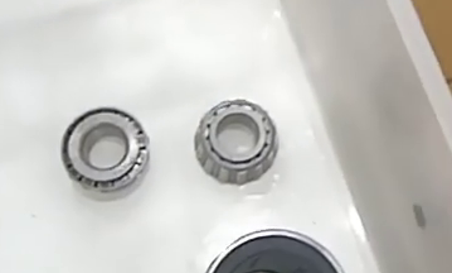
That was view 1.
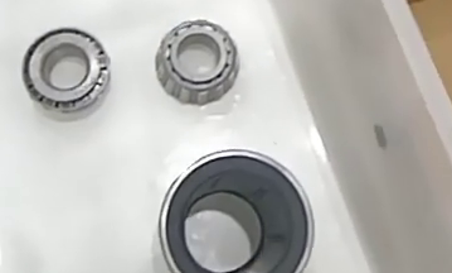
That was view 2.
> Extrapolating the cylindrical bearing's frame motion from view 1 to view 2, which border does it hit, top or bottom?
top
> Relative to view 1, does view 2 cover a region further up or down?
down
